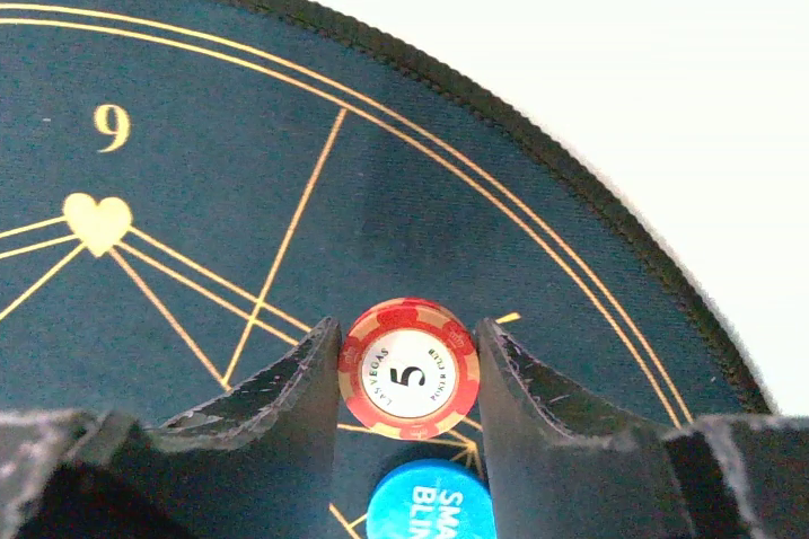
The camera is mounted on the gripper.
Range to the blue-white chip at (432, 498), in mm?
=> Around 181 mm.
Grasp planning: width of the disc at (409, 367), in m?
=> roughly 0.029 m
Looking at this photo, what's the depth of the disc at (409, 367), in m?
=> 0.132 m, roughly.
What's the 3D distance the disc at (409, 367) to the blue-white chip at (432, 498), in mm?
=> My estimate is 78 mm.
